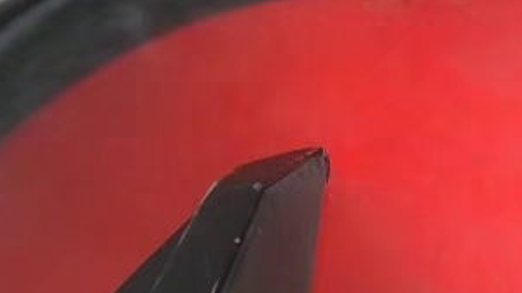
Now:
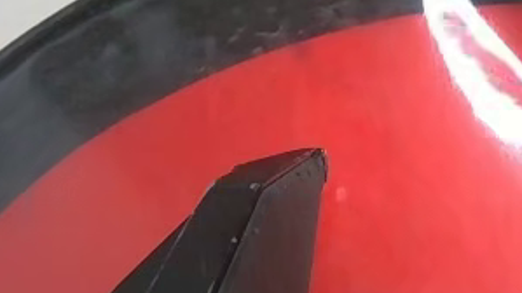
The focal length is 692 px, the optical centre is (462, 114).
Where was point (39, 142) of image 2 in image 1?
out of view
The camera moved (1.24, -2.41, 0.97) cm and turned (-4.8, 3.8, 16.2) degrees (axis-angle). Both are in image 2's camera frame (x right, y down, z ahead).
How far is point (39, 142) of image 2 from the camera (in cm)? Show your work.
In image 1: out of view, so can't triangulate
Depth by eye ~ 11.6 cm
